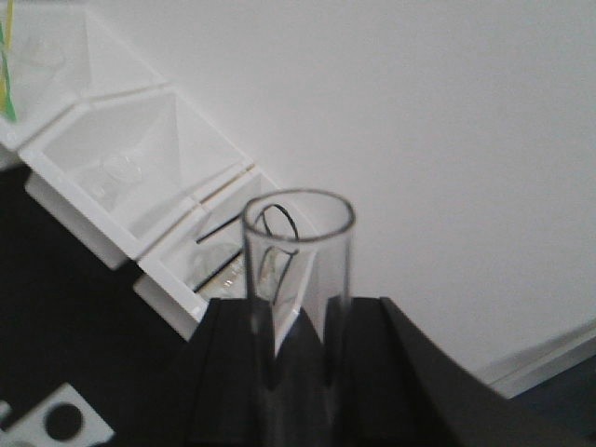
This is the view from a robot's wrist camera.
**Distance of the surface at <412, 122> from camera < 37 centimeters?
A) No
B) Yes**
A

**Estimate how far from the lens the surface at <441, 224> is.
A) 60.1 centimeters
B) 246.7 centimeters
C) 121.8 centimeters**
A

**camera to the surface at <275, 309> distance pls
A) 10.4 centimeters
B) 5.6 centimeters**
A

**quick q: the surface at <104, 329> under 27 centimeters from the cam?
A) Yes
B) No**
B

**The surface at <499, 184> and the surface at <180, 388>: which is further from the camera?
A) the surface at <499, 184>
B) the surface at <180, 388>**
A

